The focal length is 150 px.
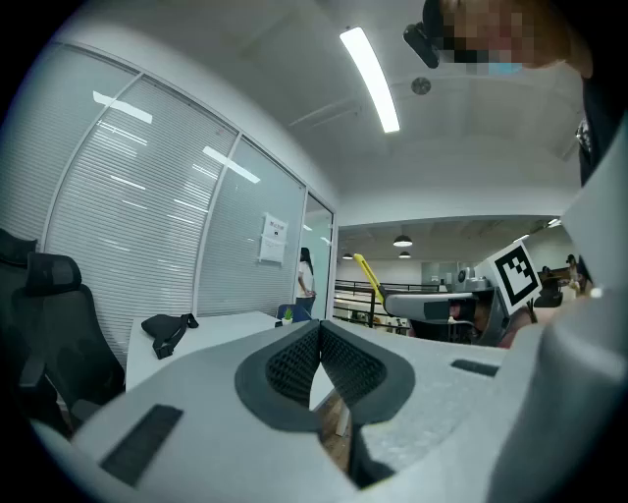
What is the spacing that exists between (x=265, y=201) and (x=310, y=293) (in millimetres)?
1343

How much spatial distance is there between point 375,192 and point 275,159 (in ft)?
6.018

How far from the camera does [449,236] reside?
179.24 inches

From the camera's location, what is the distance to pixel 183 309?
75.9 cm

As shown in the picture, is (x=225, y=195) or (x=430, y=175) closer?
(x=225, y=195)

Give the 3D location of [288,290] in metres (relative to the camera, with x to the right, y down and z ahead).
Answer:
(-0.302, 0.464, 1.642)

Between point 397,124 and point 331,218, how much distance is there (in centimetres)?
175.8

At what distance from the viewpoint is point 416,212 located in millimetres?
2016

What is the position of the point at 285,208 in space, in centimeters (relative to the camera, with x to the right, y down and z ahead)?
(-34.5, -46.6, 162.8)

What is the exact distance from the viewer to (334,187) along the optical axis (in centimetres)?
265.8

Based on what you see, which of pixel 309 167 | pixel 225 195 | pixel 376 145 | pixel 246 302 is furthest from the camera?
pixel 376 145

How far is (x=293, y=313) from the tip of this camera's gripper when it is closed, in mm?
1393

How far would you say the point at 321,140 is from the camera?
7.477 feet

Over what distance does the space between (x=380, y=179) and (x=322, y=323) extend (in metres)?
2.966

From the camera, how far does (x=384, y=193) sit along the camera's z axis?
2.373 metres

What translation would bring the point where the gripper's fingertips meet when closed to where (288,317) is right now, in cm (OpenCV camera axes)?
(-16.8, 35.9, 73.2)

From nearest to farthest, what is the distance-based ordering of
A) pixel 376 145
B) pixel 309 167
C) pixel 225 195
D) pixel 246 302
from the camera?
1. pixel 225 195
2. pixel 246 302
3. pixel 309 167
4. pixel 376 145

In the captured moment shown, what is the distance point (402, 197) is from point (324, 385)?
262.1cm

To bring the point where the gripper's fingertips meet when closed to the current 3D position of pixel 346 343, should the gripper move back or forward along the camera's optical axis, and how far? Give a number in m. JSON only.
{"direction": "back", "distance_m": 0.034}

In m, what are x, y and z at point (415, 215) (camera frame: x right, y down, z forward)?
(1.556, -0.532, 2.020)

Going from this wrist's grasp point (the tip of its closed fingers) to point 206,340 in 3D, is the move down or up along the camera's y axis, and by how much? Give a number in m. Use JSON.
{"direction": "down", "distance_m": 0.408}

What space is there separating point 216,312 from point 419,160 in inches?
138.21

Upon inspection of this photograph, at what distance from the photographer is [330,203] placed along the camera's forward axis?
8.180 ft

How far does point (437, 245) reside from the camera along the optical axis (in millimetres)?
4805

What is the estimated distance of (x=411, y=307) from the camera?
148 mm

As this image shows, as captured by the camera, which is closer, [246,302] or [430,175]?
[246,302]

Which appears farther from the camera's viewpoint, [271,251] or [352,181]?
[352,181]
